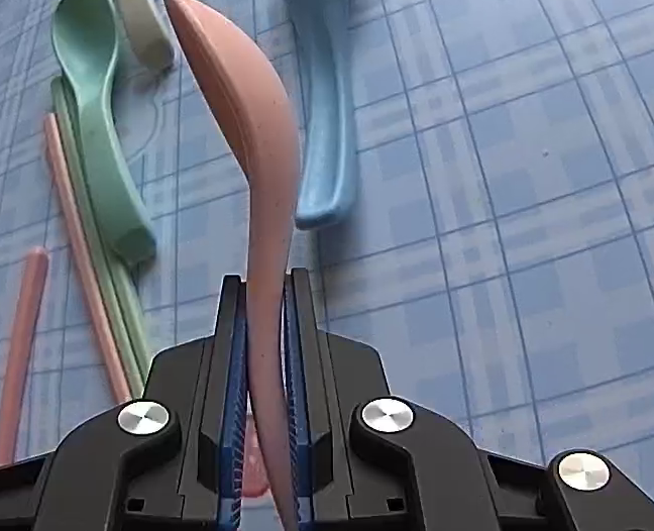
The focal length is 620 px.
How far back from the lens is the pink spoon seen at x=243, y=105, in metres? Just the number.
0.112
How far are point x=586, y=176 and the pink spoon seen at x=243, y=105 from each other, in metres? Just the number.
0.096
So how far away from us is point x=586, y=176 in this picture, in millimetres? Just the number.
156
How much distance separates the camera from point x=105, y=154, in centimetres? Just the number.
20.8
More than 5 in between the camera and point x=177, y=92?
Yes
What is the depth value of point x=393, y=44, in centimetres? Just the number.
19.6
